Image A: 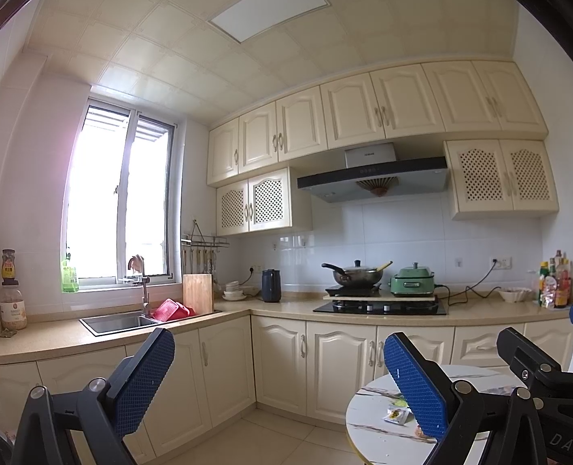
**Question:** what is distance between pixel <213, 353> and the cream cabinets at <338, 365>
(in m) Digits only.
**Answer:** 0.70

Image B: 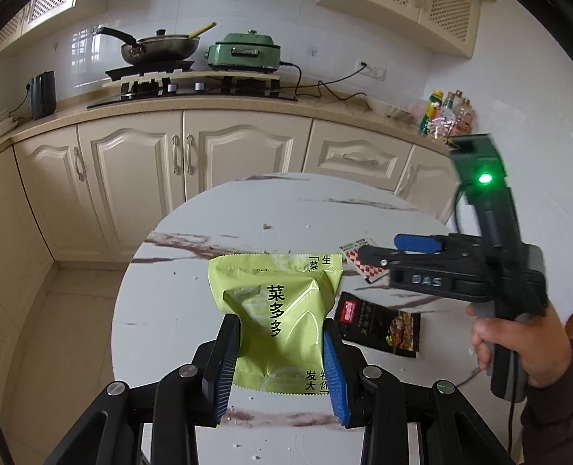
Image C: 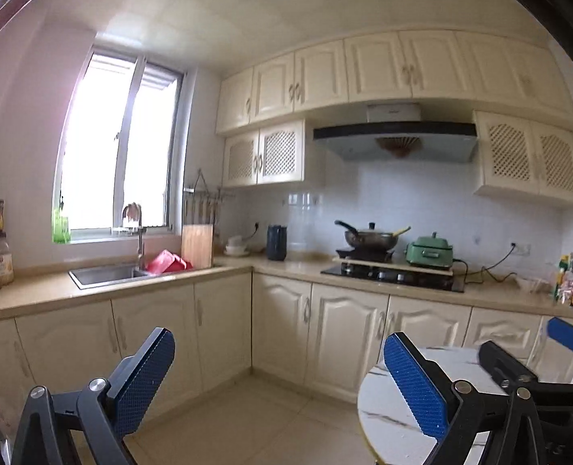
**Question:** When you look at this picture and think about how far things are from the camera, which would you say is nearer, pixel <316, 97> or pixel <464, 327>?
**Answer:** pixel <464, 327>

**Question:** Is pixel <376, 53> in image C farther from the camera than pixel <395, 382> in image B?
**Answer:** Yes

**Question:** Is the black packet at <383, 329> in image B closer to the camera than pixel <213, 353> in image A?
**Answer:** Yes

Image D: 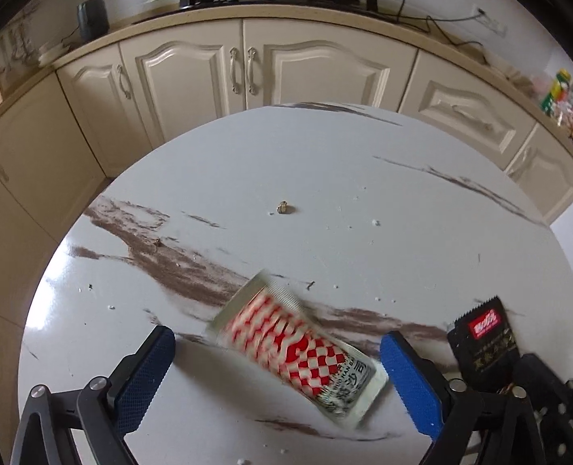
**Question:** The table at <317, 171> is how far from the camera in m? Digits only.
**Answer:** 0.17

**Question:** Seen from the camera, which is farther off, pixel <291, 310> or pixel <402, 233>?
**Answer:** pixel <402, 233>

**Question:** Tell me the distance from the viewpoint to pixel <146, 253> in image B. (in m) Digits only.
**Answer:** 0.25

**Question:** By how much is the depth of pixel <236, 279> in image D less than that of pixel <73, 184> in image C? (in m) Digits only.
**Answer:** 1.00

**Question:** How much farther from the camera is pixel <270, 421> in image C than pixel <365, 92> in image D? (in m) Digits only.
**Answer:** 0.46

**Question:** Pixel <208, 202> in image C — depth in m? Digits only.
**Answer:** 1.92

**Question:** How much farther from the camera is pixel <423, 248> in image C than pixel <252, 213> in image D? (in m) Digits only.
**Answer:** 1.01

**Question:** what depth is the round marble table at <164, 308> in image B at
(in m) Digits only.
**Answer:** 0.20

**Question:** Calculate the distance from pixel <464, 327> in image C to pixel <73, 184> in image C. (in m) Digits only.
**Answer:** 2.26

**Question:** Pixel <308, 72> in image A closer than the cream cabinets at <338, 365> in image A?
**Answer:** No

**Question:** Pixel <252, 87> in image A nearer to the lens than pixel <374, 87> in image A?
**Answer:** No

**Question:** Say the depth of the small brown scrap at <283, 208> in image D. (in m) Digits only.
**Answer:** 0.15

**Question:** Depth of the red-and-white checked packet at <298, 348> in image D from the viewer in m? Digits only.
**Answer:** 0.10

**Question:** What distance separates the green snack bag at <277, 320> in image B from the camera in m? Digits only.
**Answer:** 0.11

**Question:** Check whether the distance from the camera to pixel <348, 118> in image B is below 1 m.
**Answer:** Yes

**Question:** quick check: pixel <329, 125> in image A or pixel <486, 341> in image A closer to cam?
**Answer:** pixel <486, 341> in image A

